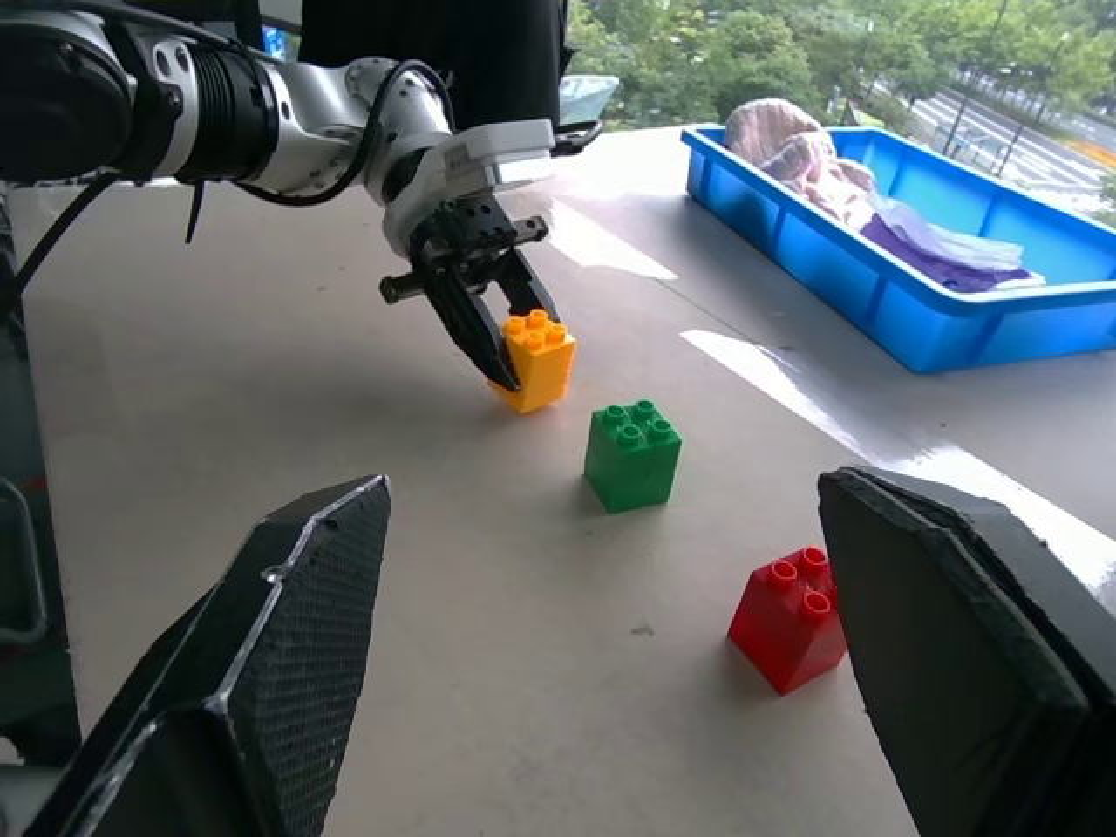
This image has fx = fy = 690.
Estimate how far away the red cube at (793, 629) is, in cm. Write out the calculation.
True size ≈ 4.3 cm
Endpoints: (762, 566), (817, 676)
Size in the image = √((817 − 762)² + (676 − 566)²) = 123 px
Depth = focal length × true size / size in the image = 690 × 4.3 / 123 = 24.1 cm
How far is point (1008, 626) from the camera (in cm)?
6.2
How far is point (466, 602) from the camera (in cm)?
26.9
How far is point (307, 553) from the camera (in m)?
0.075
